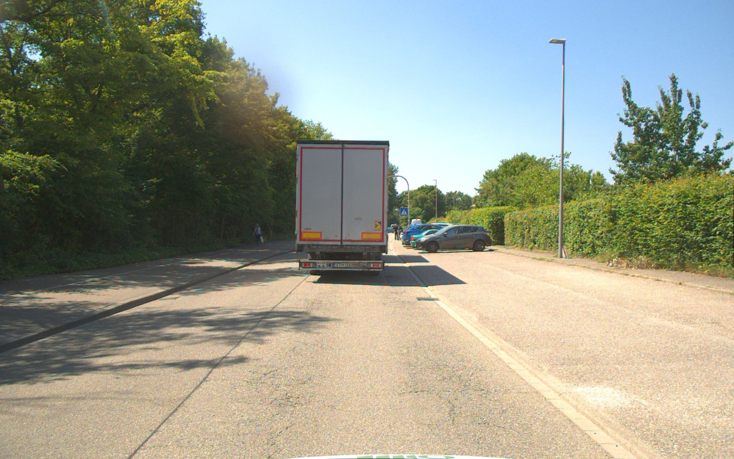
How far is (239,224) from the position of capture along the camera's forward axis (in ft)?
160

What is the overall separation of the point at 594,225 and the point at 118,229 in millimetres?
18364

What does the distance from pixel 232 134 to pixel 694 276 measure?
84.2 feet

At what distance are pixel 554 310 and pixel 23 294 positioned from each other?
1107 centimetres

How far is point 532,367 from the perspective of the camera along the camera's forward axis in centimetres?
692

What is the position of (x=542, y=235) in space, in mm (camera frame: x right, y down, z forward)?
(8454, 456, 30840)

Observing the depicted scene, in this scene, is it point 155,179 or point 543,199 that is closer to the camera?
point 155,179

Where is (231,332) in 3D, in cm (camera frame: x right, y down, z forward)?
(-203, 147, 887)

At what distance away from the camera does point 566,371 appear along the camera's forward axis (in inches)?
261

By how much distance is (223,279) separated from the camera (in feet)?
63.1

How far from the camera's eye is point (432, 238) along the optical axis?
34716mm

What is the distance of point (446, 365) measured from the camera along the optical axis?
23.0 feet

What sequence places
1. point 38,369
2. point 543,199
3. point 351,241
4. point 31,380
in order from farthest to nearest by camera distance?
point 543,199, point 351,241, point 38,369, point 31,380

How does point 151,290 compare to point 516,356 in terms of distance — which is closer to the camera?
point 516,356

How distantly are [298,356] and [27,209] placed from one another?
15172mm

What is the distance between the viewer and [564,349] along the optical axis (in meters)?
7.71

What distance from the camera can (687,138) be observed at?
22.8 m

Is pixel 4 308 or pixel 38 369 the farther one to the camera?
pixel 4 308

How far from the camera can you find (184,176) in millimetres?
30840

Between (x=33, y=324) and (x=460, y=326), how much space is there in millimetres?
6773

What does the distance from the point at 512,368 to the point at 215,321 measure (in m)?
5.22

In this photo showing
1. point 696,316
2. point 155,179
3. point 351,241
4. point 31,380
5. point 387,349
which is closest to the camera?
point 31,380

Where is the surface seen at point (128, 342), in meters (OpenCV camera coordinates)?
(-3.30, 1.50, 8.33)
